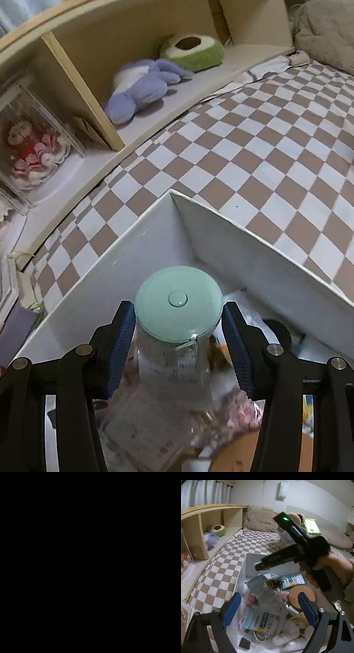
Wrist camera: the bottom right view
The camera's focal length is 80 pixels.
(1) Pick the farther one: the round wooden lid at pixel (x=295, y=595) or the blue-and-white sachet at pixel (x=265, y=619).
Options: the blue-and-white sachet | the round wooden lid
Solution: the round wooden lid
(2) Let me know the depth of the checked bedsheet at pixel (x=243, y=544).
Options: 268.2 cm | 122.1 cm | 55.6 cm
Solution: 55.6 cm
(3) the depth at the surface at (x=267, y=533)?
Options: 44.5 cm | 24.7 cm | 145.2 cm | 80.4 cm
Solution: 80.4 cm
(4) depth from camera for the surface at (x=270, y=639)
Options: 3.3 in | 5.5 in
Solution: 5.5 in
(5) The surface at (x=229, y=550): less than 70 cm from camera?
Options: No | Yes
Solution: Yes
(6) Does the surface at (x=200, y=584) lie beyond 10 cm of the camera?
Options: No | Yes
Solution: Yes
